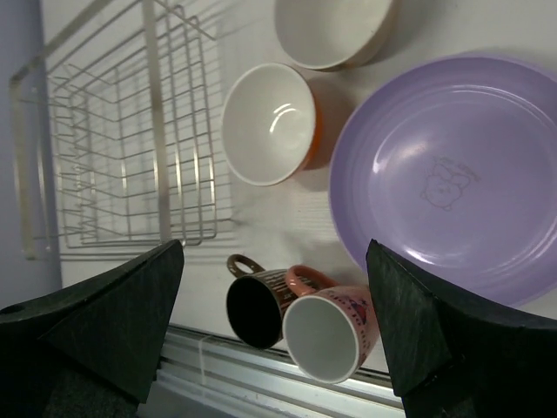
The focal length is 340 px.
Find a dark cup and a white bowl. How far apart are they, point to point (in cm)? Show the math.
Dark cup: at (259, 296), depth ≈ 34.6 cm
White bowl: at (327, 35), depth ≈ 34.7 cm
Offset in the image plane ≈ 27.4 cm
Depth offset = 34.7 − 34.6 = 0.1 cm
Straight-line distance = √(offset in the image plane² + depth offset²) = √(27.4² + 0.1²) = 27.4 cm
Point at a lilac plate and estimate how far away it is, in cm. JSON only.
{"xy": [444, 165], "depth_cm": 28.6}
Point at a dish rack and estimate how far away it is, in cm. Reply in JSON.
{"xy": [126, 104], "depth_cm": 57.1}
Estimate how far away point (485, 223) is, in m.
0.271
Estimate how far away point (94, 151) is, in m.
0.594
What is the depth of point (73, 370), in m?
0.074
